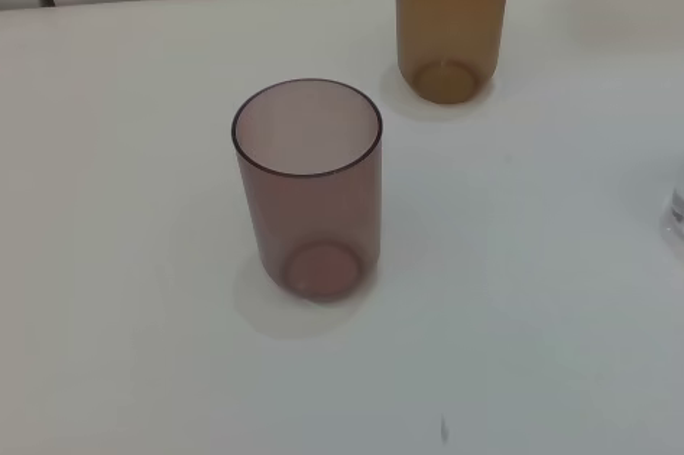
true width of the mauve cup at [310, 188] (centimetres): 6.1
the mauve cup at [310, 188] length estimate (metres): 0.104
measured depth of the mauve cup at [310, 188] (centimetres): 37.6
